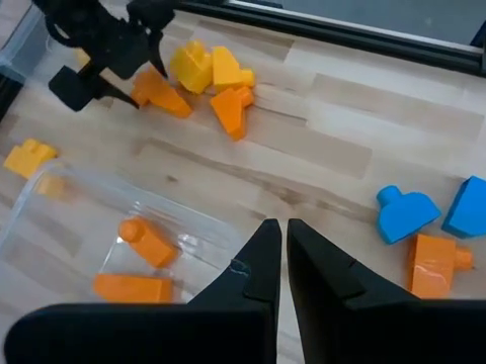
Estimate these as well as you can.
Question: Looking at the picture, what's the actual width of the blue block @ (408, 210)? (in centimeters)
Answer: 6.3 cm

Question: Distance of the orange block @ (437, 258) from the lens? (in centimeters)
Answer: 34.7 cm

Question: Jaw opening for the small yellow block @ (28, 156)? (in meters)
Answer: 0.062 m

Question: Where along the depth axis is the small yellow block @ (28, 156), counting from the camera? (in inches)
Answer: 20.1 in

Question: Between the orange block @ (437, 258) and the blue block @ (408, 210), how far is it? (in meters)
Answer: 0.057 m

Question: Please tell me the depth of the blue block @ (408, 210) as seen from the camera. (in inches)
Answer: 14.4 in

